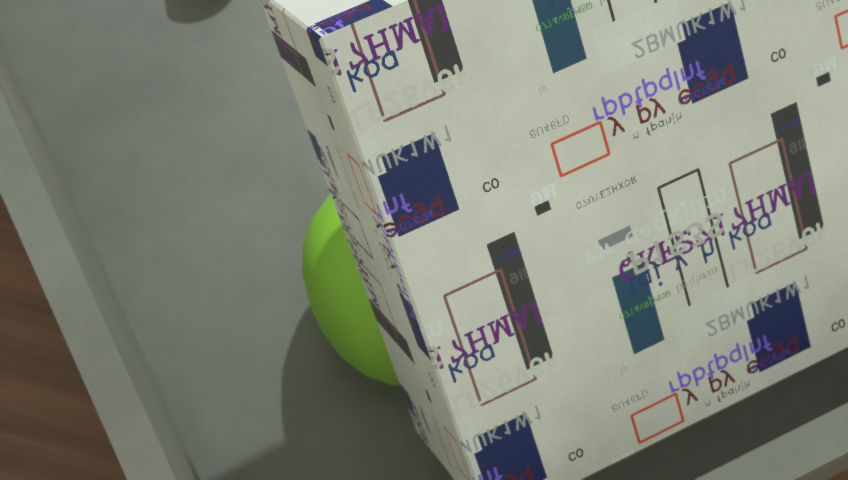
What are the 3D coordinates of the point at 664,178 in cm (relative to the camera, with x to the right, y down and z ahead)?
(6.8, -1.8, 48.6)

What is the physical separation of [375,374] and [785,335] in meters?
0.14

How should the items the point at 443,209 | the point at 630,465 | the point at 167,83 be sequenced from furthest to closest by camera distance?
the point at 167,83
the point at 630,465
the point at 443,209

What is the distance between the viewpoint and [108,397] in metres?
0.49

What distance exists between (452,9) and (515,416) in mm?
123

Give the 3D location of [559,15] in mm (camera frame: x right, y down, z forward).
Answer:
(36, -60, 457)

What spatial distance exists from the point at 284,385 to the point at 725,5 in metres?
0.22

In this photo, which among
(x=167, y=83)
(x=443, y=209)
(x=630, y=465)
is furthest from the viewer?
(x=167, y=83)

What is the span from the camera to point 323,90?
1.508 feet

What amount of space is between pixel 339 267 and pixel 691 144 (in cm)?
12.8

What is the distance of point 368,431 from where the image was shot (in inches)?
23.86

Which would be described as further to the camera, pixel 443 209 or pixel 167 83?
pixel 167 83

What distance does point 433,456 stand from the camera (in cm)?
60.3

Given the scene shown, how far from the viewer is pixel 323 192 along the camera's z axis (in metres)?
0.63

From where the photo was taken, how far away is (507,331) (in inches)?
19.09

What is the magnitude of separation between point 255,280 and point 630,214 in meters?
0.18

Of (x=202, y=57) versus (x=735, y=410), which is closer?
(x=735, y=410)

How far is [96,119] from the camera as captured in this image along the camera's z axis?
25.21 inches

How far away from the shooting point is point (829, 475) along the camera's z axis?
57.9 cm

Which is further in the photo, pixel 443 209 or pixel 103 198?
pixel 103 198

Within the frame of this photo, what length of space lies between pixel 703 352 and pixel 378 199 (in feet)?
0.39

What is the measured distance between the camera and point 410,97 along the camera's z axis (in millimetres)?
450

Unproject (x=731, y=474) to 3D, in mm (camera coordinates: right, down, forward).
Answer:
(87, 66, 484)
